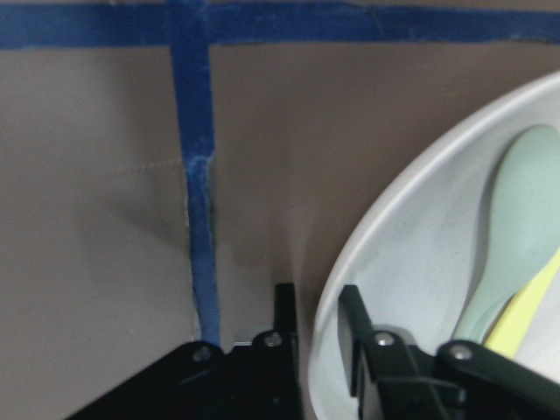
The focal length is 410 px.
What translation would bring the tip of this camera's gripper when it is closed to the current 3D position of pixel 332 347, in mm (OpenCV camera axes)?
(7, 17, 6)

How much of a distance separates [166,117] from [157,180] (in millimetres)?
20

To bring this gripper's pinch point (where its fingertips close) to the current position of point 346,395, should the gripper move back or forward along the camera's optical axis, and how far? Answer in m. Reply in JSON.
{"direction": "forward", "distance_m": 0.025}

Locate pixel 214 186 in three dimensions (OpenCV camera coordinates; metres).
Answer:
(-0.023, -0.007, 0.133)

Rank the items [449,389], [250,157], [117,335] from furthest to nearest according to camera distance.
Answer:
1. [117,335]
2. [250,157]
3. [449,389]

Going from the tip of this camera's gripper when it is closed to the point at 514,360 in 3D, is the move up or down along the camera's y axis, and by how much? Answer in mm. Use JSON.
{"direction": "down", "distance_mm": 43}

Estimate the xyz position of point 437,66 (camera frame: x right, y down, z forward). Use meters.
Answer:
(0.049, -0.046, 0.132)

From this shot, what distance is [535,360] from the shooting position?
0.224 metres

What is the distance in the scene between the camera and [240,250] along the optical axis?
0.483 feet

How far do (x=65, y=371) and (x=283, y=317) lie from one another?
91mm

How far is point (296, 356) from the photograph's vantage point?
11.7cm

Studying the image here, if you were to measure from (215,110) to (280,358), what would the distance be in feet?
0.236

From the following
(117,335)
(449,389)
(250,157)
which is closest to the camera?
(449,389)

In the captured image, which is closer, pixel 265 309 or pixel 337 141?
pixel 337 141

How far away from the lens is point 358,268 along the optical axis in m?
0.151

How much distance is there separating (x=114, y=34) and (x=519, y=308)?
19.7cm

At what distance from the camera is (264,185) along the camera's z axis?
0.137 metres

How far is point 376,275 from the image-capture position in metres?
0.157

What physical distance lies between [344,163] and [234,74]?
0.047 metres

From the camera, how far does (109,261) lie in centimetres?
13.6

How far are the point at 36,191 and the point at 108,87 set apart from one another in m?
0.038

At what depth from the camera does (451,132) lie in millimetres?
144

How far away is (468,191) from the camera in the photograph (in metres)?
0.154

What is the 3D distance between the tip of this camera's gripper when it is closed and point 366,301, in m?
0.020

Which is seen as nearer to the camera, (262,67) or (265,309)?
(262,67)

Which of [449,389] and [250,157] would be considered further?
[250,157]

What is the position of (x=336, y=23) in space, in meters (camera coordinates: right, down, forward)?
(0.014, -0.054, 0.118)
